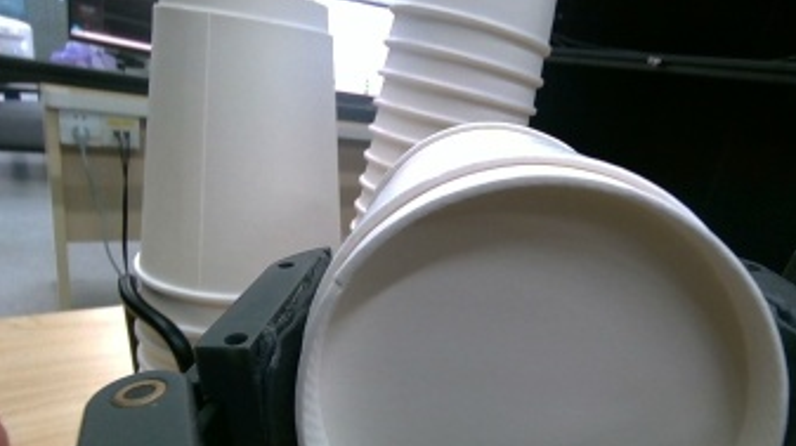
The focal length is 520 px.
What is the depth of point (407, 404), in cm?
7.6
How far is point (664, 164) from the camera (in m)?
1.19
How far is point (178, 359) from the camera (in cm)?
18.5
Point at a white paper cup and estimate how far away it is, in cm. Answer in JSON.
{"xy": [544, 392], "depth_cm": 7.5}
